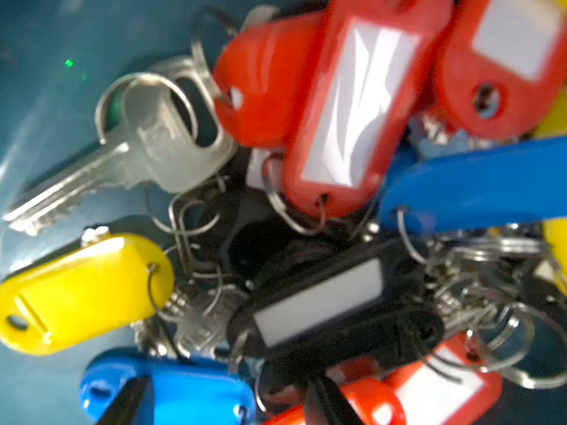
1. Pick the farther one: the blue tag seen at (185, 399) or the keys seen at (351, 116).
The blue tag.
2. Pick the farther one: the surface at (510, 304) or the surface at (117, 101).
The surface at (510, 304).
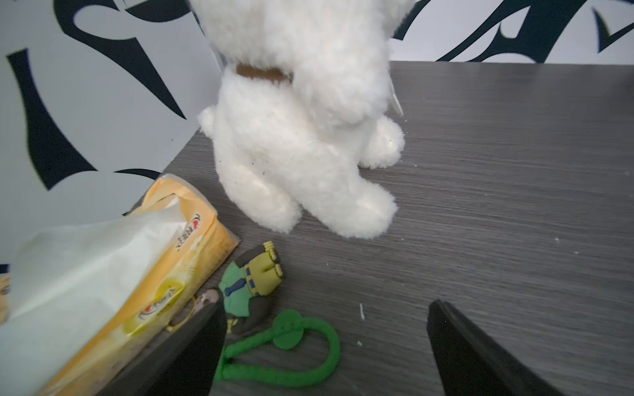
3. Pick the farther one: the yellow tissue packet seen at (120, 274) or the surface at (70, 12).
The surface at (70, 12).
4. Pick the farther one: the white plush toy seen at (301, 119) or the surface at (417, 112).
The surface at (417, 112).
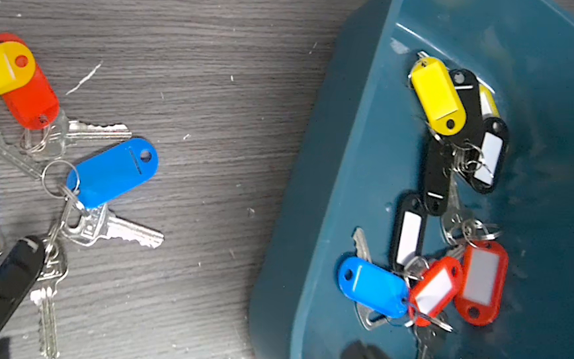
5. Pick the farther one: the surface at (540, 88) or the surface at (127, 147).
The surface at (540, 88).
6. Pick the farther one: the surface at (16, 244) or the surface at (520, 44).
The surface at (520, 44).
